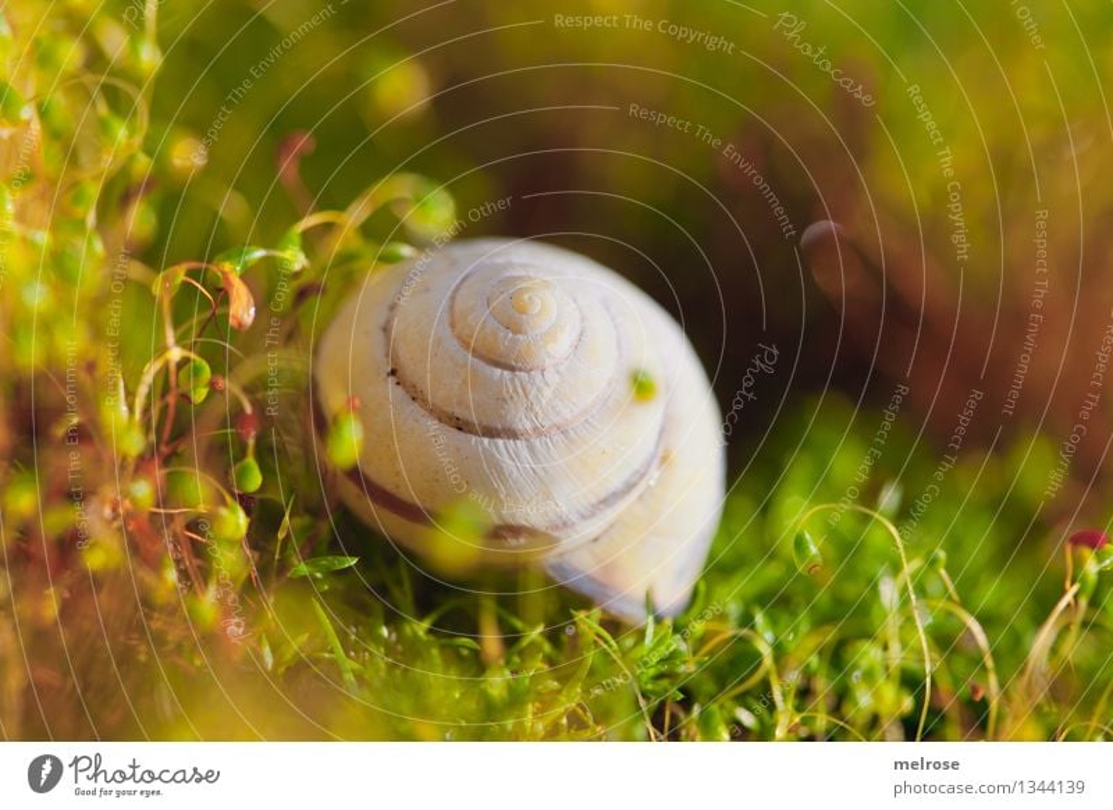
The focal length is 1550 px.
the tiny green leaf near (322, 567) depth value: 7.1 cm
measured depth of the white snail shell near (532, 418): 6.9 cm
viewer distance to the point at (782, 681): 7.3 cm
